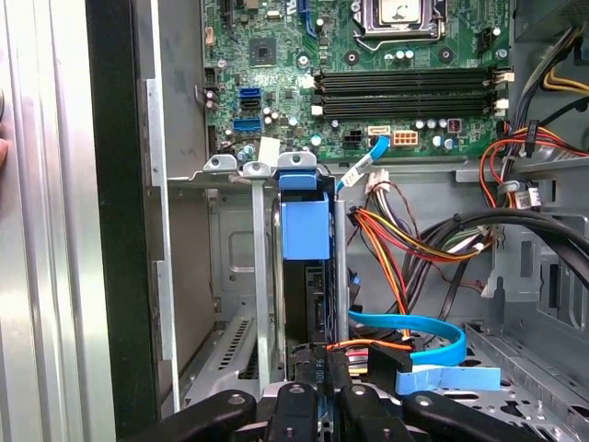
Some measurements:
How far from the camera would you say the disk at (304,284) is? 0.172 meters
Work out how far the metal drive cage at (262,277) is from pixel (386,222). 0.111 meters
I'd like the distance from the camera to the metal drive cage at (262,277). 0.172 meters
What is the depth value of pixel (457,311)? 0.323 meters
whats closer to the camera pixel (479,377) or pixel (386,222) pixel (479,377)
